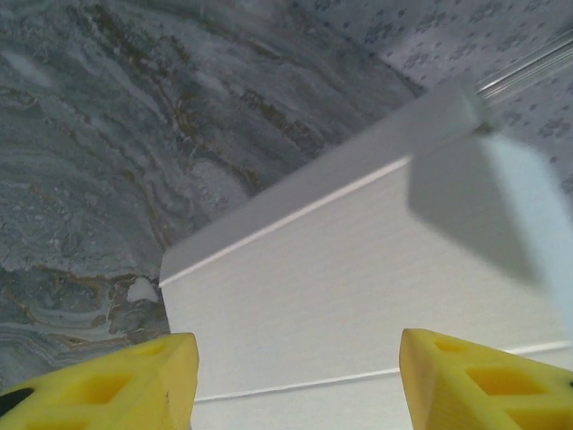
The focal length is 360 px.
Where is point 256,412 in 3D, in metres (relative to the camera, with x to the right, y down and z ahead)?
(-0.017, 0.107, 0.192)

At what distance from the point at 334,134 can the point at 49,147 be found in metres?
0.326

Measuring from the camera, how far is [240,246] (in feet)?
0.589

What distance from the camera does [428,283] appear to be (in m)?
0.131

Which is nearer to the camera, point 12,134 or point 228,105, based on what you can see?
point 12,134

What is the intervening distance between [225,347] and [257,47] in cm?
36.1

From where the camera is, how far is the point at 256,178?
363 millimetres

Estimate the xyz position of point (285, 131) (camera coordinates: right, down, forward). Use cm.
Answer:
(-0.2, -9.7, 41.4)

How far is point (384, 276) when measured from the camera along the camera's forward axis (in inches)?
5.54

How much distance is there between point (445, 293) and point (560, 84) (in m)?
0.751

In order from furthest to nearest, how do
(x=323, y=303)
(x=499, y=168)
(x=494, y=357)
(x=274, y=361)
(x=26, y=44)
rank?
(x=26, y=44) → (x=274, y=361) → (x=323, y=303) → (x=499, y=168) → (x=494, y=357)

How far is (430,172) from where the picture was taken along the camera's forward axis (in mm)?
125

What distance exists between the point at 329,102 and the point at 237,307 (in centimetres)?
37.7

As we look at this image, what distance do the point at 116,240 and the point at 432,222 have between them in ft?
0.725

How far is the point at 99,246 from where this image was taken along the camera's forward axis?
25.1 cm

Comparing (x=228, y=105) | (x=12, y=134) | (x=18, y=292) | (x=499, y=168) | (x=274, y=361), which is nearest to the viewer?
(x=499, y=168)

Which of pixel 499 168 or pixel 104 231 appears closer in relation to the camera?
pixel 499 168

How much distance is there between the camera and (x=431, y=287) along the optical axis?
131 millimetres

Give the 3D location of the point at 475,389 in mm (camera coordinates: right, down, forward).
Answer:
(33, 30, 60)

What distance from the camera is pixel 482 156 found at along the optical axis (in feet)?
0.377

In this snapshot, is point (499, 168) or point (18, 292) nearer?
point (499, 168)

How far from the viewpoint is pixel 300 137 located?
1.407 ft

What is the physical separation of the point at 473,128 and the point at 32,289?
253 mm
